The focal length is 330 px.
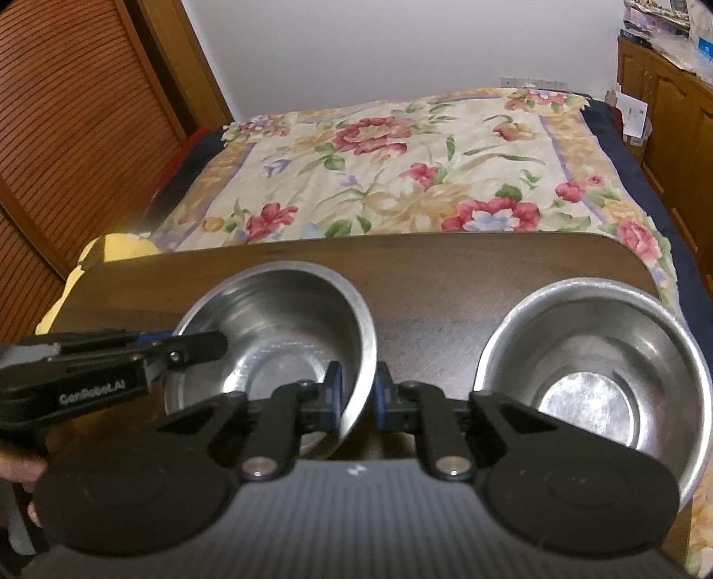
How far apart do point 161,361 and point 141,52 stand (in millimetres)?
1279

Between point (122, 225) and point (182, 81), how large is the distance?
4.100ft

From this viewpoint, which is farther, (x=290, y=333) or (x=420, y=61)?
(x=420, y=61)

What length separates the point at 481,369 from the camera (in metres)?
0.136

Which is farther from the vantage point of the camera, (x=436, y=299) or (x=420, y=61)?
(x=420, y=61)

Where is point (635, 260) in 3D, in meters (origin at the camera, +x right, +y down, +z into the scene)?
(0.205, -0.024, 0.180)

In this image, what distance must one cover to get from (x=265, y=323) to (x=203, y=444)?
0.129m

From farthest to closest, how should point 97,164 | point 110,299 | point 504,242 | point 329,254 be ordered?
point 97,164 → point 110,299 → point 329,254 → point 504,242

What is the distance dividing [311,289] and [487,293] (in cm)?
11.1

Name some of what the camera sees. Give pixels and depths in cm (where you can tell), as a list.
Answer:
- slatted wooden door [76, 125]
- desk [428, 285]: 21.6 cm
- flowered bed [401, 169]: 78.8 cm

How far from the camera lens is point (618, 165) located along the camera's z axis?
0.635 meters

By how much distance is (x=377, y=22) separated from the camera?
1.358 m

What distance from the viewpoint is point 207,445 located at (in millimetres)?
60

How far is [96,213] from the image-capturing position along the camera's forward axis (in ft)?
2.494

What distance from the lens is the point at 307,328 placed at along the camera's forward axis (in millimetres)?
181

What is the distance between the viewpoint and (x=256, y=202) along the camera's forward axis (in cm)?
85.4

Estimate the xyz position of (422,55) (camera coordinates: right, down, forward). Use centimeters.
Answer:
(35.6, -134.0, 148.0)

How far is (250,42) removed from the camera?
152.7 centimetres
